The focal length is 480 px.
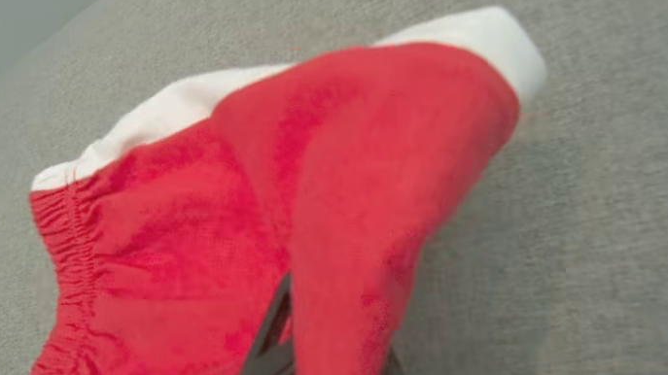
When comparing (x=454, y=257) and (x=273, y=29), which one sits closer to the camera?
(x=454, y=257)

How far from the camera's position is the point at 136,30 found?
29.8cm

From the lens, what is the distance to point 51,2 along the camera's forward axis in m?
0.696

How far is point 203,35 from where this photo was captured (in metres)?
0.254

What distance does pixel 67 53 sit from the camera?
344 millimetres

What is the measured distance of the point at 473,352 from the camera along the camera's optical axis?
0.136 m

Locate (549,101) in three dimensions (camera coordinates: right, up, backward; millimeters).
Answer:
(65, 26, -153)

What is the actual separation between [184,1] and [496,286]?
23.8cm

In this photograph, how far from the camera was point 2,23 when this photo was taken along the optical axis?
0.710 m

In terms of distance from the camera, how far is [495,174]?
15.2 cm

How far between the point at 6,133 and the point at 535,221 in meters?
0.366

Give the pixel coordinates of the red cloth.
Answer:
(184,283)

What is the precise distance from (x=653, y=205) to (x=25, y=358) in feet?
0.927

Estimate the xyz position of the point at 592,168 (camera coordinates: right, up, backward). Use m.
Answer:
(0.073, 0.005, -0.140)

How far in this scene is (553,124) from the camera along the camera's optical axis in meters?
0.150

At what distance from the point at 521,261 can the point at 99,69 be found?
0.277 metres

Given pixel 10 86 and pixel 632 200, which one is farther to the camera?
pixel 10 86

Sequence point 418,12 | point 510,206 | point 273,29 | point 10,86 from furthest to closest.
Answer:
1. point 10,86
2. point 273,29
3. point 418,12
4. point 510,206
